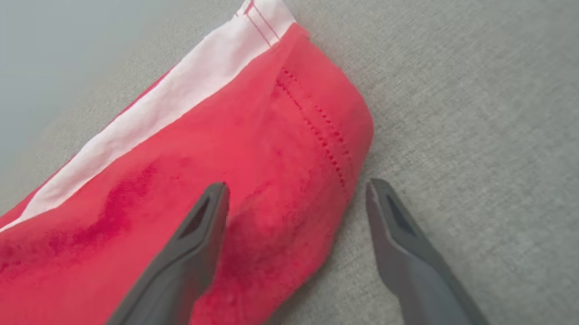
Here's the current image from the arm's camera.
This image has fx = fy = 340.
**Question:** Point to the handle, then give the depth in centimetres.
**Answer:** Not in this picture.

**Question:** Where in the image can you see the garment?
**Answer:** <161, 174>

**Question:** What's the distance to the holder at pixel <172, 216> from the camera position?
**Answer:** Not in view.

